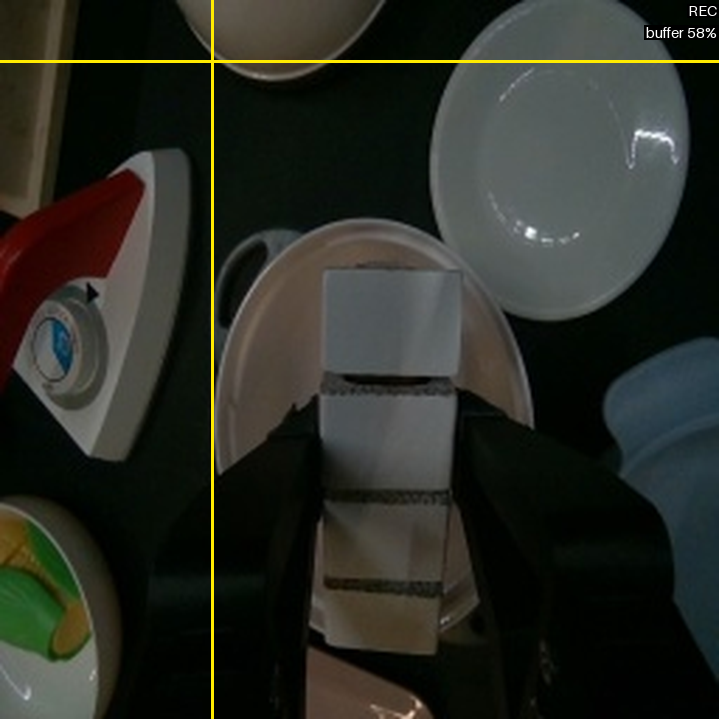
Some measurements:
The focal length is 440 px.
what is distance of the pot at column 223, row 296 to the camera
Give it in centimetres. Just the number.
17.9
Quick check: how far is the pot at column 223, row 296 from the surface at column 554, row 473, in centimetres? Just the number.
13.7
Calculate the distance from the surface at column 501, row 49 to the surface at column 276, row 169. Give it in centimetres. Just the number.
11.3
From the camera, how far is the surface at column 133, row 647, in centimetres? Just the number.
25.5
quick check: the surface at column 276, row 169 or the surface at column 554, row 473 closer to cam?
surface at column 554, row 473
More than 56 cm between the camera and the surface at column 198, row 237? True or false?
False.
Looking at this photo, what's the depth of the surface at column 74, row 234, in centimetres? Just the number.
18.6
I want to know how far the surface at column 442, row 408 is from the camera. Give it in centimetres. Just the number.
10.8
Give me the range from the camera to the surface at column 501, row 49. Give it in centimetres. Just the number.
19.1
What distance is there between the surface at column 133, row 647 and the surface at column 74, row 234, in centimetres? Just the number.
18.1
